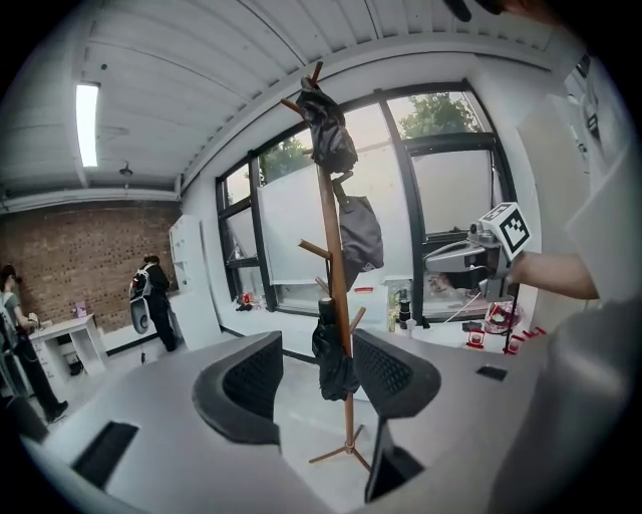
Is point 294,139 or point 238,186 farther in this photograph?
point 238,186

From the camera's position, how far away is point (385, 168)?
115.9 cm

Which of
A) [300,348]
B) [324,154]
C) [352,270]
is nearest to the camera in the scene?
[324,154]

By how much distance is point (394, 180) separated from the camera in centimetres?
114.2

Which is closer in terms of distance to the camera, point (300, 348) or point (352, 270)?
point (352, 270)

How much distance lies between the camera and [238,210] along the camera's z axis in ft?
6.77

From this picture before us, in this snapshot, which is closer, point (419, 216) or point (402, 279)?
point (419, 216)

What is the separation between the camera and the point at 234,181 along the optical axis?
2.12 meters

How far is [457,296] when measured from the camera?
3.673ft

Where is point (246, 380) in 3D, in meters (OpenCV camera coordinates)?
(-0.043, 0.074, 0.071)

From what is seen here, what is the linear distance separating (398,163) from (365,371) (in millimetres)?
1431

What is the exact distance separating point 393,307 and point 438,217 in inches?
34.92

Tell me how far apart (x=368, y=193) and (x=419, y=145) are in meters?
0.61

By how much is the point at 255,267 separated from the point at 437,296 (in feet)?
7.49

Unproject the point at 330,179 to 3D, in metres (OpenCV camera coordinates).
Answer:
(0.028, -0.186, 0.336)

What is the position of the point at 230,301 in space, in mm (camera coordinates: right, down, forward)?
(-1504, 751, 2308)

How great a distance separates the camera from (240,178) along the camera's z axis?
204.7cm

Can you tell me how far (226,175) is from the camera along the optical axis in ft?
7.10

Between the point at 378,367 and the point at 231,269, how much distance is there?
9.081 ft

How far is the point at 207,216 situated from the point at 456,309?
3452 mm

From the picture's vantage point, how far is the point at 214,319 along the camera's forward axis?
79.04 inches

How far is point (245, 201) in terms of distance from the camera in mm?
1939

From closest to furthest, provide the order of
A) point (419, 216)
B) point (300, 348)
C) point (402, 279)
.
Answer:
point (419, 216), point (402, 279), point (300, 348)
